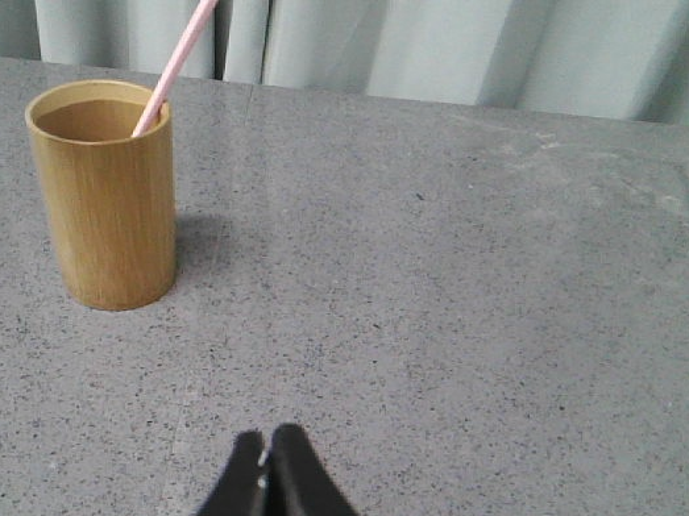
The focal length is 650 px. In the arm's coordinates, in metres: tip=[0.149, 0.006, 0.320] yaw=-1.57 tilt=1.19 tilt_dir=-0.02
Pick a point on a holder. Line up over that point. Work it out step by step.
Holder: pixel (111, 198)
Where the gripper would land: below the image
Error right in the image: about -0.092 m
Error up in the image: about 0.253 m
Image right, in the arm's axes = (cos(yaw), sin(yaw)) = (cos(-1.57), sin(-1.57)) = (0.001, -1.000)
Image up, in the arm's axes = (-sin(yaw), cos(yaw)) = (1.000, 0.001)
Move = error right * image right + error up * image up = -0.092 * (0.001, -1.000) + 0.253 * (1.000, 0.001) = (0.253, 0.092) m
New position = tip + move = (0.149, 0.006) + (0.253, 0.092) = (0.402, 0.098) m
Distance to move = sqrt(0.253^2 + 0.092^2) = 0.269 m
Lined up before moving (within 0.02 m)? 0.269 >= 0.02, so no
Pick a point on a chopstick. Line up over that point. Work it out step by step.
Chopstick: pixel (175, 63)
Where the gripper would land: below the image
Error right in the image: about -0.055 m
Error up in the image: about 0.314 m
Image right, in the arm's axes = (cos(yaw), sin(yaw)) = (cos(-1.57), sin(-1.57)) = (0.001, -1.000)
Image up, in the arm's axes = (-sin(yaw), cos(yaw)) = (1.000, 0.001)
Move = error right * image right + error up * image up = -0.055 * (0.001, -1.000) + 0.314 * (1.000, 0.001) = (0.314, 0.055) m
New position = tip + move = (0.149, 0.006) + (0.314, 0.055) = (0.463, 0.061) m
Distance to move = sqrt(0.314^2 + 0.055^2) = 0.319 m
Lined up before moving (within 0.02 m)? 0.319 >= 0.02, so no
